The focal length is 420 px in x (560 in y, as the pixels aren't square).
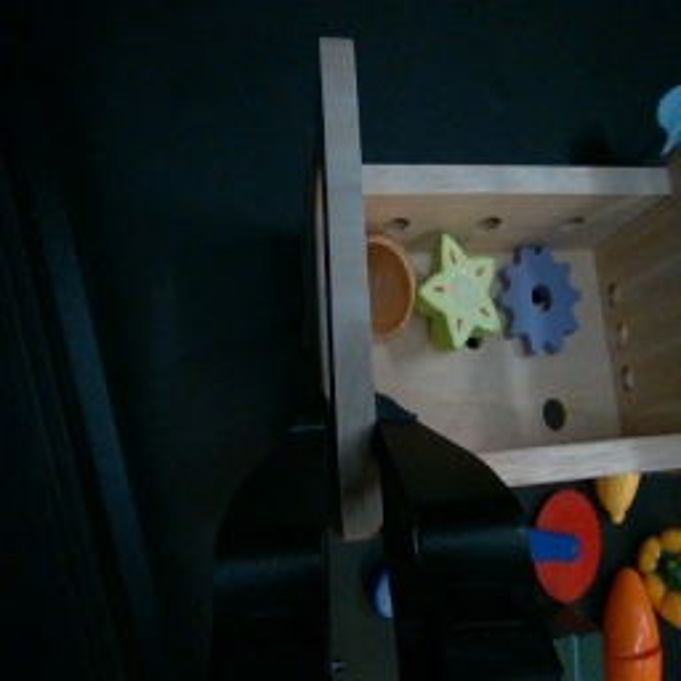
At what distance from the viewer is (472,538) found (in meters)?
0.07

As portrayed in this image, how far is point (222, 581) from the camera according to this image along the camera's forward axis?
69 mm

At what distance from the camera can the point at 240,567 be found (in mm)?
70

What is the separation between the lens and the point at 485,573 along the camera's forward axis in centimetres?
7.1

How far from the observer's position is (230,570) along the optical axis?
0.07 m

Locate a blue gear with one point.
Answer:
(546, 293)

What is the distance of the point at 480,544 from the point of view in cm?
7.2

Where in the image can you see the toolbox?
(506, 320)

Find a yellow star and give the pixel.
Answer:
[458, 291]
